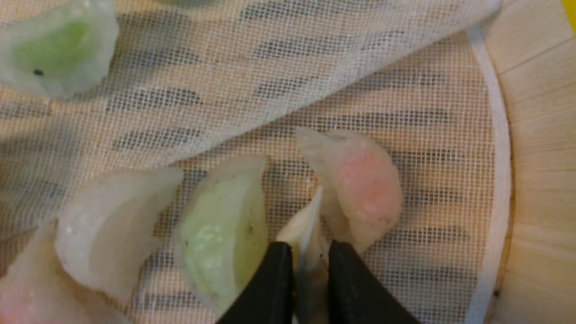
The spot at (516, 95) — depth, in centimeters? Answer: 13.1 centimeters
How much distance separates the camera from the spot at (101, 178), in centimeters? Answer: 12.5 centimeters
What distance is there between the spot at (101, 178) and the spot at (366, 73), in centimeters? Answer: 8.9 centimeters
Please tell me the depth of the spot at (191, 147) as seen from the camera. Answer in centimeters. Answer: 13.2 centimeters
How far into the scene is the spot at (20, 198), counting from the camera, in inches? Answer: 5.1 inches
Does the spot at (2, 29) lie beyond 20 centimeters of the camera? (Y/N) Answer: N
